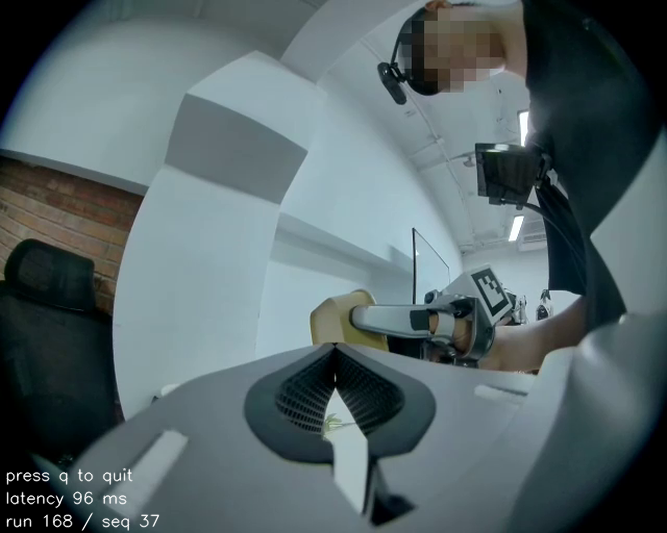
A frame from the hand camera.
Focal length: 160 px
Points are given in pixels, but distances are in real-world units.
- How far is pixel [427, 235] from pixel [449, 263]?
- 1366mm
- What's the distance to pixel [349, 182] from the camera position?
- 807mm
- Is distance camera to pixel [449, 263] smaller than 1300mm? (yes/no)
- no
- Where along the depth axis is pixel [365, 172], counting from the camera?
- 939mm
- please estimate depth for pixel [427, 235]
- 1681mm
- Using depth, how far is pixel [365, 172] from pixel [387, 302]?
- 953mm
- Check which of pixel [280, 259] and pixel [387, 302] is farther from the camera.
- pixel [387, 302]
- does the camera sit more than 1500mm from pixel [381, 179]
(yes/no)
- no
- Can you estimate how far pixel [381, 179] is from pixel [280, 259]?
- 960mm
